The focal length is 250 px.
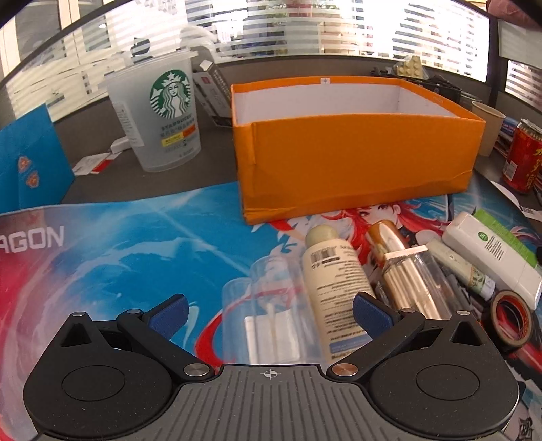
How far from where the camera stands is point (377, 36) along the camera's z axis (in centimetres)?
37.4

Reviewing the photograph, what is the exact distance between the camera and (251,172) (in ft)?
0.68

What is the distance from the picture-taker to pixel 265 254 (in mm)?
224

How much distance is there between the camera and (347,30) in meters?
0.37

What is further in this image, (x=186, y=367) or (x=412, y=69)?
(x=412, y=69)

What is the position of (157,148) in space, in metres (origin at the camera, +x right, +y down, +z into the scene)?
(-0.173, -0.129, 0.337)

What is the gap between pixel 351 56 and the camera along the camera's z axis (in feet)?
1.33

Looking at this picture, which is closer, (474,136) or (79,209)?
(474,136)

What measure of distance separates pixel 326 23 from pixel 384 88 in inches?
7.48

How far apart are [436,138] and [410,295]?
164 millimetres

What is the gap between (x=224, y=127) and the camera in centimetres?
46.7

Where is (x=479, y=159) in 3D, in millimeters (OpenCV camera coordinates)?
(380, -137, 333)

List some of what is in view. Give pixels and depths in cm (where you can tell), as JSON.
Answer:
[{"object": "orange box", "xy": [356, 163], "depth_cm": 21.2}, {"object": "cream bottle", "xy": [334, 288], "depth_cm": 15.9}, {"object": "gold-capped clear bottle", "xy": [407, 271]}, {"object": "clear plastic cup", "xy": [268, 305]}]

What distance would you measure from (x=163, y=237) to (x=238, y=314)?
13.0cm

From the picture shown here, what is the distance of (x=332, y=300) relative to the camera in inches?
6.15

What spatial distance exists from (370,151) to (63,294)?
34.7cm

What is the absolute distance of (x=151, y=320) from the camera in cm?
9.4

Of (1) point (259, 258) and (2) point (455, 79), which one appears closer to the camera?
(1) point (259, 258)
